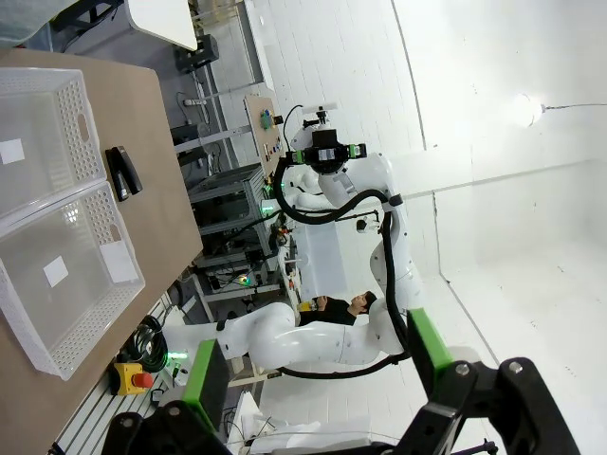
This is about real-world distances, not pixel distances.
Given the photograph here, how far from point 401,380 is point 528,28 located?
467.2 cm

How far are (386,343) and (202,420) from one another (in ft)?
2.540

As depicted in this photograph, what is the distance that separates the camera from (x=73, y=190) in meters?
0.464

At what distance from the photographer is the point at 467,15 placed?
3424 millimetres

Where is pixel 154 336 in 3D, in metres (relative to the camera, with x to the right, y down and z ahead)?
(-0.425, 0.292, 0.885)

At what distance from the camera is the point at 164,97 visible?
278.1cm

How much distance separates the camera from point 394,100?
3935 mm

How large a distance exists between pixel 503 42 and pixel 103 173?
4.798m

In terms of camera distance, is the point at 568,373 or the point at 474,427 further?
the point at 568,373

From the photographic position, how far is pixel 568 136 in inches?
146.84

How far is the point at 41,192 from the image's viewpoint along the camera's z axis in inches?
17.47

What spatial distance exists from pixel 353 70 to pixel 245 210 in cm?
232.9

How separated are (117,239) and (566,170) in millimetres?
5398

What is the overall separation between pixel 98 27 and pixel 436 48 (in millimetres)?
3707

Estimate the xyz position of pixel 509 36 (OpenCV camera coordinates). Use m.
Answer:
(2.704, -2.584, 3.420)

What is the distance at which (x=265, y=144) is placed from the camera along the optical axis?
2513 millimetres

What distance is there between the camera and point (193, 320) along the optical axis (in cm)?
261.4

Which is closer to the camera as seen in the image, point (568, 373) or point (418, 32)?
point (568, 373)

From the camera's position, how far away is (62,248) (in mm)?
481

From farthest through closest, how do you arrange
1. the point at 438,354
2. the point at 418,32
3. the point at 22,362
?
the point at 418,32 → the point at 22,362 → the point at 438,354

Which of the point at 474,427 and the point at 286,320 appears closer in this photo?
the point at 286,320

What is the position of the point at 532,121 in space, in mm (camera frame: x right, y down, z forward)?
(2102, -1023, 2565)

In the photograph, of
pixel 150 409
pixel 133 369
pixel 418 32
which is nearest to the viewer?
pixel 133 369
